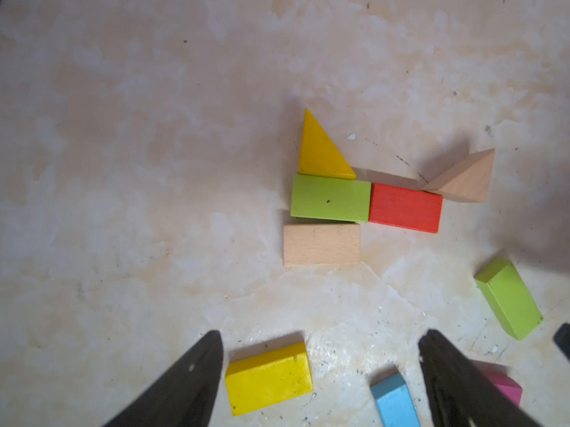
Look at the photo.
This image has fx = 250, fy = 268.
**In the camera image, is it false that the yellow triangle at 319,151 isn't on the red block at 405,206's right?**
no

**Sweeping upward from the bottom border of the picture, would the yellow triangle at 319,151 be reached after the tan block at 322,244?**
yes

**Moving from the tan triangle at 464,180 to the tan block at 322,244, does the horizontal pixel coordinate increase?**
no

